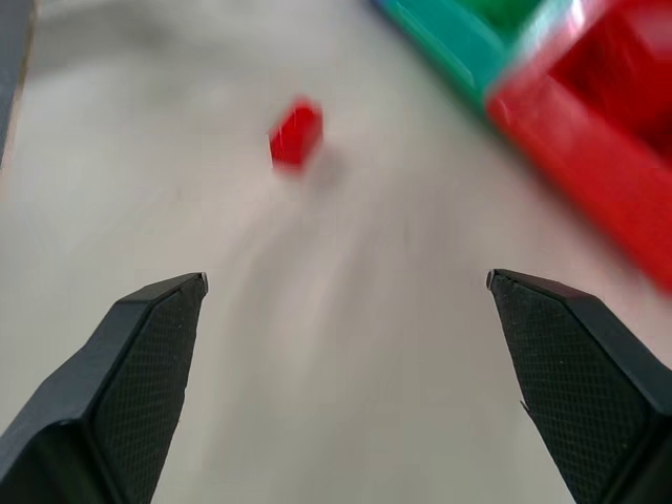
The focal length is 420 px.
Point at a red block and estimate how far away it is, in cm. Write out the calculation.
Position in the image: (297, 133)
Opposite edges: (278, 125), (314, 147)
Apparent span = sqrt((314 - 278)^2 + (147 - 125)^2) = 42 px
True span: about 2.1 cm
Distance from the camera = focal length * true span / apparent span = 420 * 2.1 / 42 = 21.0 cm
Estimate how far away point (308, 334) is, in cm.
15.6
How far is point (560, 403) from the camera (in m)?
0.073
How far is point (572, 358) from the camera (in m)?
0.070
